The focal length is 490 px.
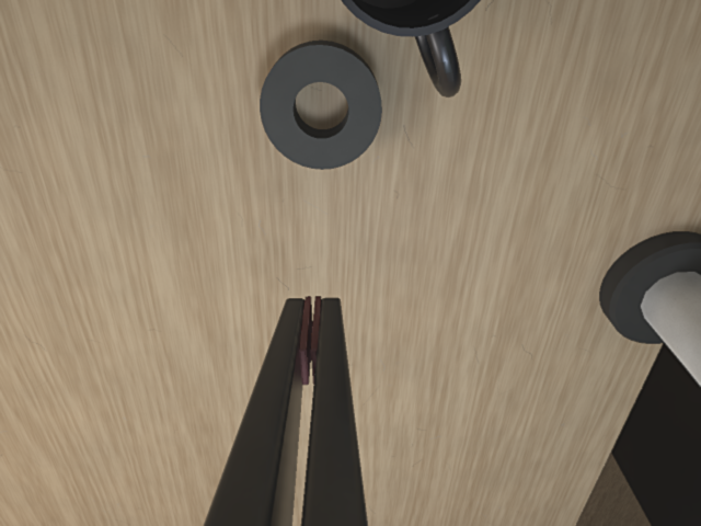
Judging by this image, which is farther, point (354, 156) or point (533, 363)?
point (533, 363)

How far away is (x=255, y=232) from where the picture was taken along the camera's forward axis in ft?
1.125

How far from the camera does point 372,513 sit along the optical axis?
52.0 centimetres

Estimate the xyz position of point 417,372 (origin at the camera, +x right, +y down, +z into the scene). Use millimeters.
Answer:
(57, 92, 414)

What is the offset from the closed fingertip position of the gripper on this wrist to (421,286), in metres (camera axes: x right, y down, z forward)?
(0.064, 0.004, 0.229)

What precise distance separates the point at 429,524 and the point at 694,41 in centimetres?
49.5

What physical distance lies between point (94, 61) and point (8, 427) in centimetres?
35.0

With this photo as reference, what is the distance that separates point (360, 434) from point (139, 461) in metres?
0.216

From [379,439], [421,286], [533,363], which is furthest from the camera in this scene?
[379,439]

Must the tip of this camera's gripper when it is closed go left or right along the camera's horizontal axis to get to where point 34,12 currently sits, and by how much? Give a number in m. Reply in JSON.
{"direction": "left", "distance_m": 0.164}

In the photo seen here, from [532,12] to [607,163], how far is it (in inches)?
4.34

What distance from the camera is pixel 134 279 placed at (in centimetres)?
36.2

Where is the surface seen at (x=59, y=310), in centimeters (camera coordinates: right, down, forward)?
(-22.3, 3.7, 37.6)

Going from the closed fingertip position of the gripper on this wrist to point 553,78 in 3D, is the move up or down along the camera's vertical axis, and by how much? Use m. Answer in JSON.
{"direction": "up", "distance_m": 0.124}

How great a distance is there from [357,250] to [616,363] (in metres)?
0.245

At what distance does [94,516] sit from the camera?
0.517 metres

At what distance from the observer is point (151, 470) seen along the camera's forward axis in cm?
47.8

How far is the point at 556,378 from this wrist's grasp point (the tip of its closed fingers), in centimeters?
34.8

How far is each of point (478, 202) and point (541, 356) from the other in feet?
0.518

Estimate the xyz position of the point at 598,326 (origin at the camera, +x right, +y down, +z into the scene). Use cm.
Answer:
(19.8, 5.0, 39.1)

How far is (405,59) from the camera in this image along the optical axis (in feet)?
0.934

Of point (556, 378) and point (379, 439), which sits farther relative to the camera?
point (379, 439)

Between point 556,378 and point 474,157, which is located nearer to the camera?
point 474,157

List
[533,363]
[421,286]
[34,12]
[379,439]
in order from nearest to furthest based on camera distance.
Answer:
[34,12]
[421,286]
[533,363]
[379,439]

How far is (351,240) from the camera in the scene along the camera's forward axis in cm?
34.7

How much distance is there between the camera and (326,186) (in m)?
0.325

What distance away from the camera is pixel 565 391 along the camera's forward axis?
42.9 cm
